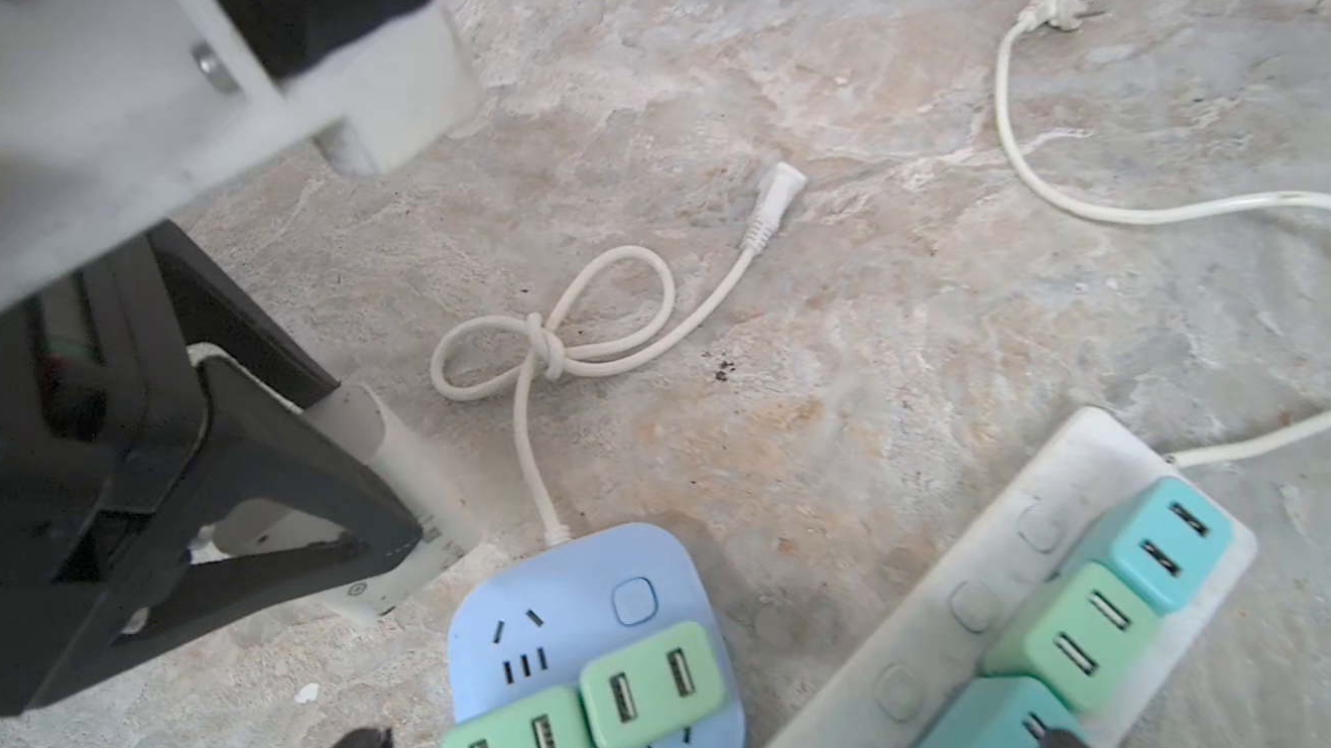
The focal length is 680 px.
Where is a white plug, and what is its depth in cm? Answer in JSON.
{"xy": [778, 187], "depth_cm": 36.1}
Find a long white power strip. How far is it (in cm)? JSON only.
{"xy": [873, 711], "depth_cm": 24.2}
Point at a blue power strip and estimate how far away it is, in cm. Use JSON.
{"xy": [611, 585], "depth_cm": 25.8}
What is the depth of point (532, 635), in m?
0.248
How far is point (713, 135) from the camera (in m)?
0.415
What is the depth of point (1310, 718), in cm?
26.2
